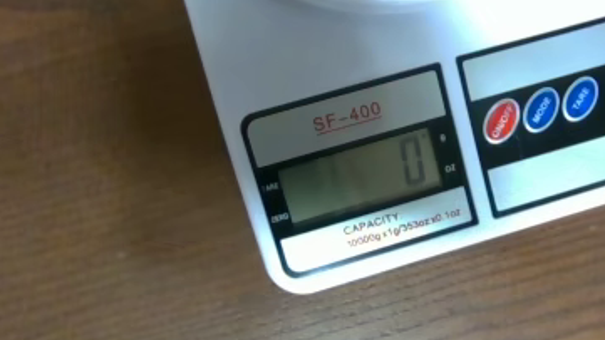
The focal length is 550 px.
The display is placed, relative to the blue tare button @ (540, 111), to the left in this shot.
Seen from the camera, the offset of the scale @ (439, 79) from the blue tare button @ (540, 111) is 3.5 cm to the left, 0.9 cm up and 0.5 cm back.
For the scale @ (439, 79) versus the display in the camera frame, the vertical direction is up.
